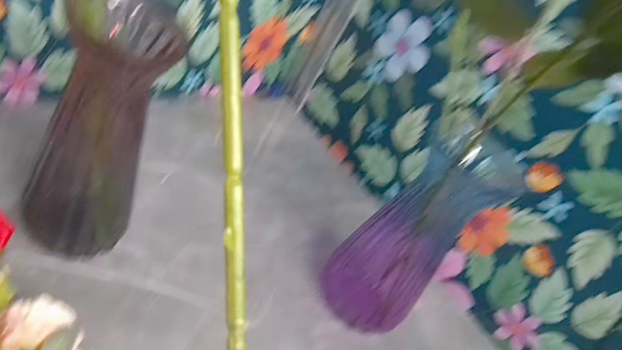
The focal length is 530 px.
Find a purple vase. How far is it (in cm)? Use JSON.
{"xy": [379, 267], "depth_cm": 55.7}
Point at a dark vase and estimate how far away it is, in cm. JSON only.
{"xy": [81, 188], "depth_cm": 45.2}
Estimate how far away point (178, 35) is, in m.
0.41
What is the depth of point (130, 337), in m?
0.47
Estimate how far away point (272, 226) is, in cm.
65.6
